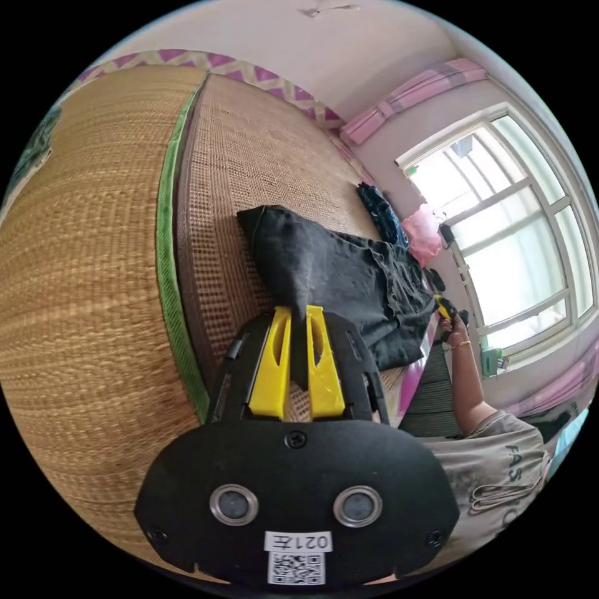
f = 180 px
pixel (299,165) depth (from camera) = 47.5 cm
pixel (414,237) camera distance = 114.2 cm
distance between pixel (170,245) and pixel (226,259) = 7.3 cm
pixel (186,209) distance to camera = 18.8 cm
